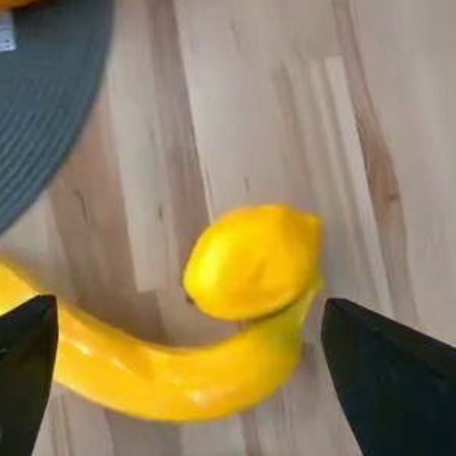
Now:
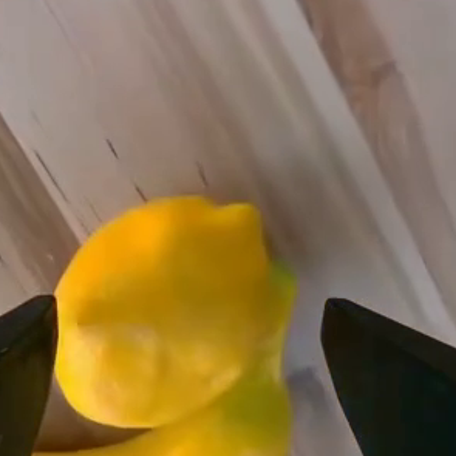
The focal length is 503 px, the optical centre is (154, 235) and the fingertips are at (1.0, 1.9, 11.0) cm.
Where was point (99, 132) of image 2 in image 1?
[243, 171]
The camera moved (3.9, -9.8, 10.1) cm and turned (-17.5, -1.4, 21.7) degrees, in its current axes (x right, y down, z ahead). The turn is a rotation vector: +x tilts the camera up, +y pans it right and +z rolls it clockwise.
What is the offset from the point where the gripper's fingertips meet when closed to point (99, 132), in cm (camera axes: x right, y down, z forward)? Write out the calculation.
Same point in image 1: (243, 171)
Lens distortion: small
With the camera's turn undone = (243, 171) rotated by (17.5, 1.4, -21.7) degrees = (201, -29)
Shift in y = -29 - 132 = -161 px
Pixels from centre = -29 - 235 = -264 px
Depth = (focal length * move down - pixels from centre * move ahead) / shift = (503 * (-9.8) - (-264) * 10.1) / (-161) = (-4929.4 - (-2666.4)) / (-161) = -2263 / (-161) = 14.1 cm
Right of the camera = (x - centre x) * depth / focal length = (99 - 154) * 14.1 / 503 = -1.5 cm
Down from the camera = (y - centre y) * depth / focal length = (132 - 235) * 14.1 / 503 = -2.9 cm
From the fingertips = (right, down, depth) - fingertips = (-1.5, -2.9, 14.1) - (1.0, 1.9, 11.0) = (-2.5, -4.8, 3.1) cm
Would closing now pinch that exact spot? no
